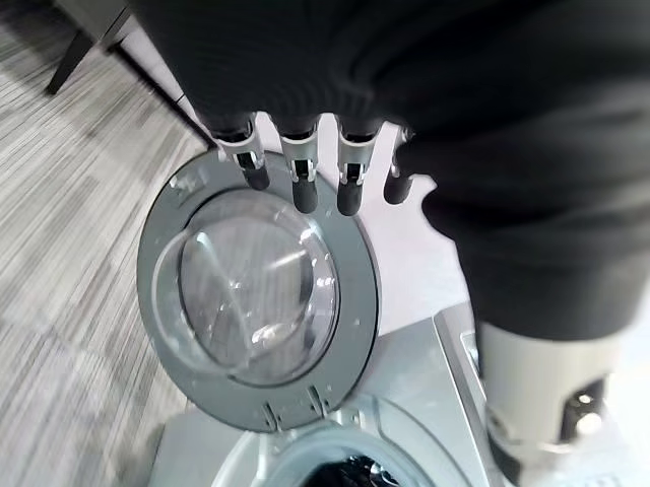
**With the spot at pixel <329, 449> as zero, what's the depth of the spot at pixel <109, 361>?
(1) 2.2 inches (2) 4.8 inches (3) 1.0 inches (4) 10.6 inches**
4

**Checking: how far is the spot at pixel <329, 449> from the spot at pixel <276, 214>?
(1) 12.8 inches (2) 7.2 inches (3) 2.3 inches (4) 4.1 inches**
1

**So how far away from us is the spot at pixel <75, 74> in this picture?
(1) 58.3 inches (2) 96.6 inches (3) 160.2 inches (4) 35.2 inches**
4

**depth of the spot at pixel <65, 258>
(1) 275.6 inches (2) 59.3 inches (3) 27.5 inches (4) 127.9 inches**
3

